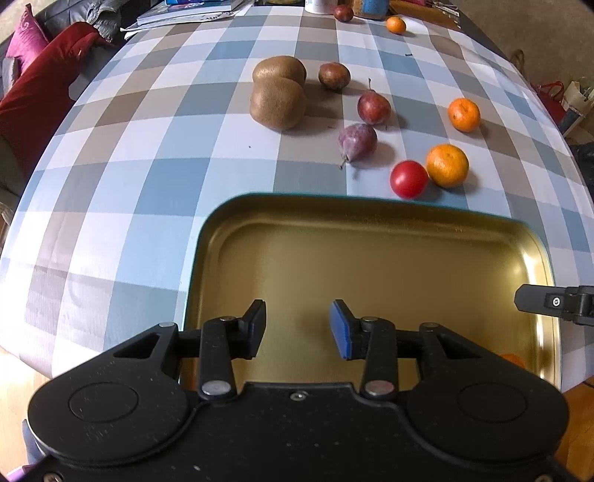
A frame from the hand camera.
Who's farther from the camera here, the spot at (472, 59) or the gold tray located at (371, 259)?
spot at (472, 59)
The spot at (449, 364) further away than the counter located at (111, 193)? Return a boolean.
false
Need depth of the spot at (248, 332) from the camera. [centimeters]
10.7
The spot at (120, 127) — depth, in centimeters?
26.7
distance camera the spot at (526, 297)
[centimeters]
13.6
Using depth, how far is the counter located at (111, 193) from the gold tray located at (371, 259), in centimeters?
25.5
